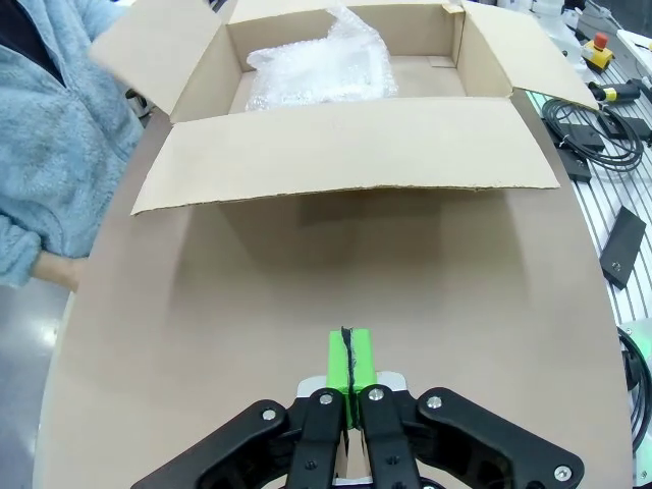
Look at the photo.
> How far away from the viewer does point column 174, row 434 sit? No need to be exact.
29 cm
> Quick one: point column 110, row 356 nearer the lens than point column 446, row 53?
yep
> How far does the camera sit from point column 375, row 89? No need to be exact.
40 cm
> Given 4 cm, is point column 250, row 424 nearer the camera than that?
nope
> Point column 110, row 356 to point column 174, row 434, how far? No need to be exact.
12 cm
